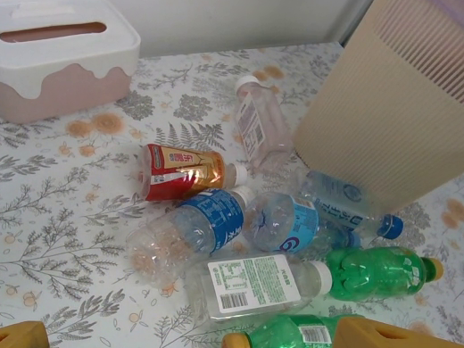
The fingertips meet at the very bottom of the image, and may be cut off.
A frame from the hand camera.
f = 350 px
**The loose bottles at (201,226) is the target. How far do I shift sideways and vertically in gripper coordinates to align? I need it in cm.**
Right: 1.3 cm, then down: 10.0 cm

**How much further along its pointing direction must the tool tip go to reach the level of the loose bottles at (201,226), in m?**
Roughly 0.246 m

